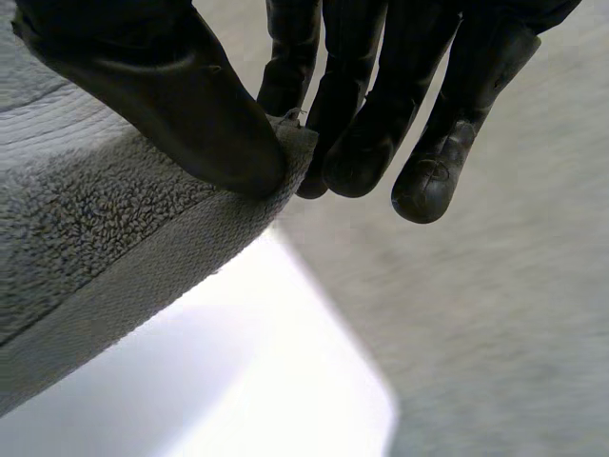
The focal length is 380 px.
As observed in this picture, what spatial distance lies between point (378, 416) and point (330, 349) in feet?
0.487

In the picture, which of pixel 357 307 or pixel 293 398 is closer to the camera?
pixel 293 398

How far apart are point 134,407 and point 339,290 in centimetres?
44.0

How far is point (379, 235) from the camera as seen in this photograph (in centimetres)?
71.2

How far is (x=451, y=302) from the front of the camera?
67.9cm

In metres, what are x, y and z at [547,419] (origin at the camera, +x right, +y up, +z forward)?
(0.428, -0.337, 0.645)

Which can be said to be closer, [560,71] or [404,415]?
[560,71]

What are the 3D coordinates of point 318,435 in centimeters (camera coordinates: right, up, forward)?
(2.6, -31.4, 55.7)

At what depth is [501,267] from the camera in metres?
0.634

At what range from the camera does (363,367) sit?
0.748 m

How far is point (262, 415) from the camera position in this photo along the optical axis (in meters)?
0.509

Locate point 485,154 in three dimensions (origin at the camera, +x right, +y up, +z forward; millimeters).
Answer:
(305, 117, 616)

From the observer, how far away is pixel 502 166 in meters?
0.608

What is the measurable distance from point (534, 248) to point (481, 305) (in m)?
0.129

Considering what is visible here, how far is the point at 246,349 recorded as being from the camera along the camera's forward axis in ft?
1.815

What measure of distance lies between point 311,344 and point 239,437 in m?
0.223

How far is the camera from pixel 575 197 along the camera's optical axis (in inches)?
22.62

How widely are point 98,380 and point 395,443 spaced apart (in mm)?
622

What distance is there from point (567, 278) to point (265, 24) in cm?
70.5

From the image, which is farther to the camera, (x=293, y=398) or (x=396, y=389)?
(x=396, y=389)

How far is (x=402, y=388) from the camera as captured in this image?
2.450 feet
